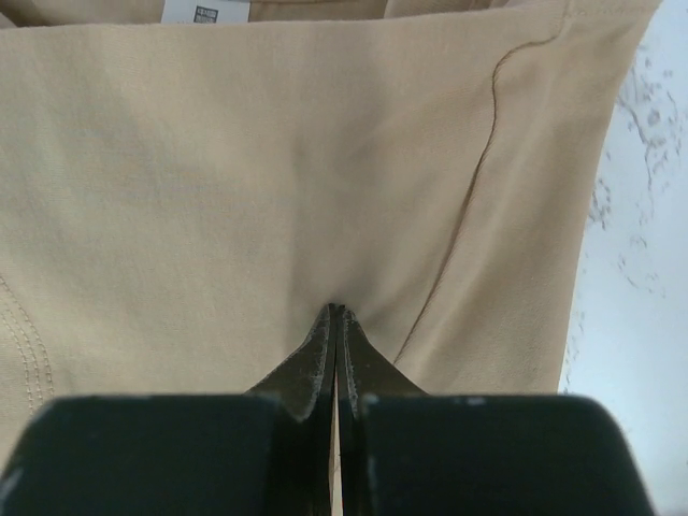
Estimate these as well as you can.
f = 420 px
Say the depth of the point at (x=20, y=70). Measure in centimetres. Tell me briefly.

About 12.3 cm.

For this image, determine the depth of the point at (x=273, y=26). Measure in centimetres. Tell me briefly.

Looks like 12.4 cm.

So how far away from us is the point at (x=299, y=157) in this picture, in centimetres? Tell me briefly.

Close to 13.4 cm.

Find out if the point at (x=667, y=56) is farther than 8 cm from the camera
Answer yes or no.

Yes.

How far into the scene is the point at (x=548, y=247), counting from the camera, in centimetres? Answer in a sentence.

That's 14.7 cm.

